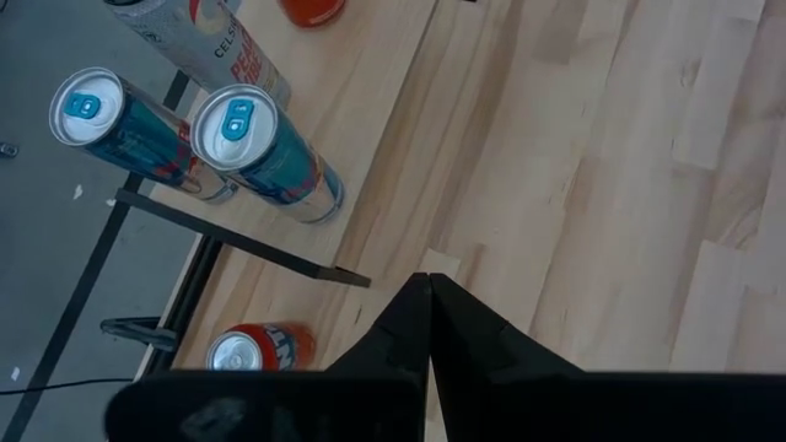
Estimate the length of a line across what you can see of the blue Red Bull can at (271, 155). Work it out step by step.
True span ≈ 4.3 cm
Edge pixels: (246, 186), (294, 128)
Span in the image = sqrt((294 - 246)^2 + (186 - 128)^2) = 75 px
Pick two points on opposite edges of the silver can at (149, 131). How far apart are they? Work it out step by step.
True span ≈ 4.8 cm
Edge pixels: (133, 171), (160, 106)
Span in the image = sqrt((160 - 133)^2 + (171 - 106)^2) = 70 px
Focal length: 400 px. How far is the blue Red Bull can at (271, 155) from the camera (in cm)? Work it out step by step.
Depth = focal length * true span / span in the image = 400 * 4.3 / 75 = 22.9 cm
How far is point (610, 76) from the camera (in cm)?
47.1
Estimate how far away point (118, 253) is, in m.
1.507
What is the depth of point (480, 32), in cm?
51.2
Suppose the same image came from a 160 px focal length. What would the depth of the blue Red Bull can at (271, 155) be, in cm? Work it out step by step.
Depth = focal length * true span / span in the image = 160 * 4.3 / 75 = 9.2 cm
